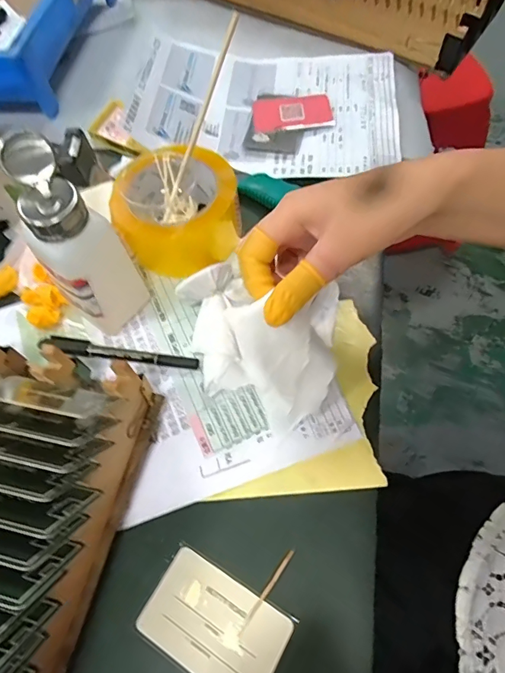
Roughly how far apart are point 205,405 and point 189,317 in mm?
83

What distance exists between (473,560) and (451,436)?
72.3 cm

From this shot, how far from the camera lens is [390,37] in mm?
523

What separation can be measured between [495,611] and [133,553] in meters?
0.28

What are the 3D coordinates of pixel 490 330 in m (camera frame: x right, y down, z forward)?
(0.626, -0.015, 1.155)

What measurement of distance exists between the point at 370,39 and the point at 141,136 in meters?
0.32

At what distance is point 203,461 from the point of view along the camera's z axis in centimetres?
32.0

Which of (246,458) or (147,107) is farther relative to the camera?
(147,107)

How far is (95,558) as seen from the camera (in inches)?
10.71

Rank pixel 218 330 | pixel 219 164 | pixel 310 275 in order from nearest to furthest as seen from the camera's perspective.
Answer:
pixel 310 275
pixel 218 330
pixel 219 164

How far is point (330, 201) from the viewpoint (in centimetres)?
25.8

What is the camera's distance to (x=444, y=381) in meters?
1.11

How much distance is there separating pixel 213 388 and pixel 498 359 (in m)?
1.02

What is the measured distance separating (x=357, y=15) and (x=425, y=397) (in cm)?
83.4

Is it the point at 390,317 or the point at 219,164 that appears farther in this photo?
the point at 390,317

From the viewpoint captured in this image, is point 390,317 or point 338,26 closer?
point 338,26

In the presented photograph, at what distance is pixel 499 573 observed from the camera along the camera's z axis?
348mm

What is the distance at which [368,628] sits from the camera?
269mm

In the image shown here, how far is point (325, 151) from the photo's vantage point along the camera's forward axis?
462 mm

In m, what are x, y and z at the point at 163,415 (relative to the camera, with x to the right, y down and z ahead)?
(-0.069, 0.062, 0.342)

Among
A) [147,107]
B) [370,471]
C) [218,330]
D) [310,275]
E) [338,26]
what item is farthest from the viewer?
[338,26]

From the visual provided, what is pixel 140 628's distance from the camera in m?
0.27

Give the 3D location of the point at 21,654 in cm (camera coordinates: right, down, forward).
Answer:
(-10.8, 14.9, 20.6)
